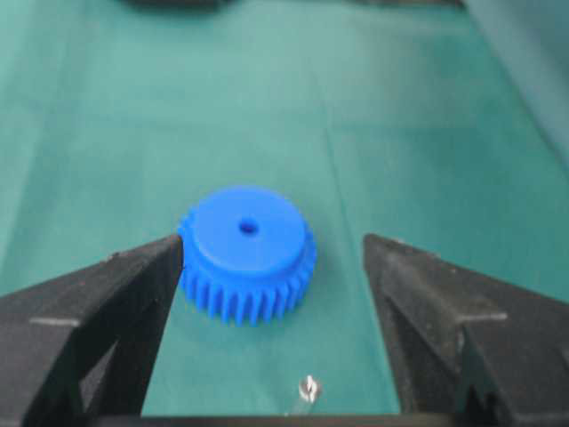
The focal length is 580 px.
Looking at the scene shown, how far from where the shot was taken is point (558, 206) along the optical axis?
1.518 ft

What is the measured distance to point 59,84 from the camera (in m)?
0.504

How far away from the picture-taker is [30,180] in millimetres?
419

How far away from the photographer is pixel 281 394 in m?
0.322

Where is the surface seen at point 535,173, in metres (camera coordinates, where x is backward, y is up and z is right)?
(-0.490, 0.042, 0.216)

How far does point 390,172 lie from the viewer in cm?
47.8

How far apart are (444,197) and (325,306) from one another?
15.8 cm

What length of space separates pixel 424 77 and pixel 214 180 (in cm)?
25.9

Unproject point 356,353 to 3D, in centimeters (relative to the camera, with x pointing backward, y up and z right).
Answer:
(-34.7, -7.9, 4.6)

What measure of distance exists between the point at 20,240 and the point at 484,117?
41.0cm

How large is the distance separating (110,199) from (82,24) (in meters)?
0.247

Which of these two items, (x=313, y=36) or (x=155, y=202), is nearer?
(x=155, y=202)

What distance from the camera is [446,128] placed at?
523 millimetres

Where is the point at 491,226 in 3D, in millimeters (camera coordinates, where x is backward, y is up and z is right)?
(-443, -3, 161)

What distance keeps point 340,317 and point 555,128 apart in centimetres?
28.5

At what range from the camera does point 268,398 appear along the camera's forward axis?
0.319 m

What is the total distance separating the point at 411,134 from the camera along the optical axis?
0.512 m

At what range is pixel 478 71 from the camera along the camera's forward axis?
59.3cm

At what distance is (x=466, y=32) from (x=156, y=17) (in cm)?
33.8

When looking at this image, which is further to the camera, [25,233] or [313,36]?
[313,36]
